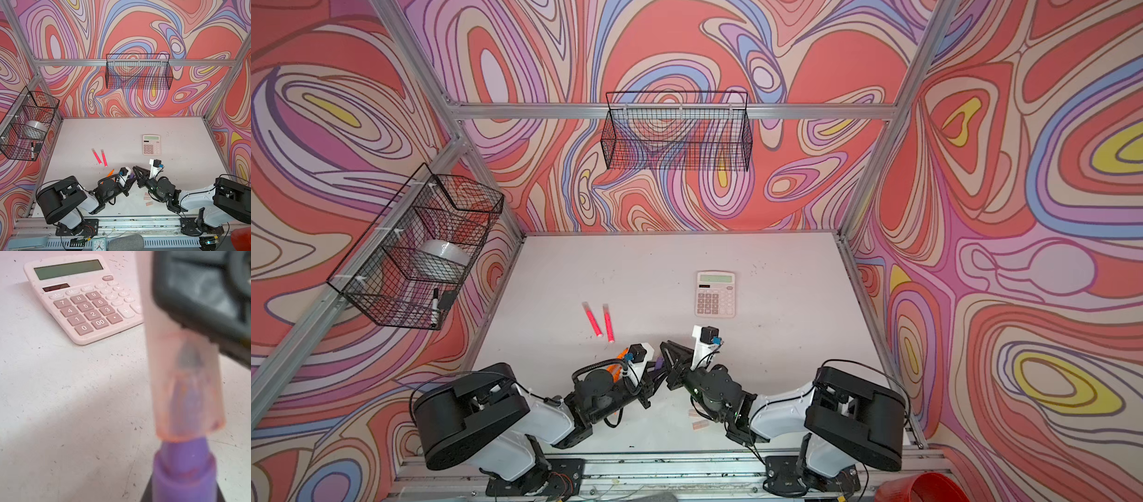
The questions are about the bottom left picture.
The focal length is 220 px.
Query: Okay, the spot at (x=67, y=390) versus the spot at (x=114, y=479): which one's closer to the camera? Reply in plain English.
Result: That's the spot at (x=114, y=479).
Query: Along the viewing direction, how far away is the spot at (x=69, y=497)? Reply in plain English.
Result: It's roughly 18.1 centimeters from the lens.
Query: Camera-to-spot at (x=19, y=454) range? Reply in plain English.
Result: Roughly 20.3 centimeters.
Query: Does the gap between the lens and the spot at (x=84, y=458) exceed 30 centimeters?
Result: no
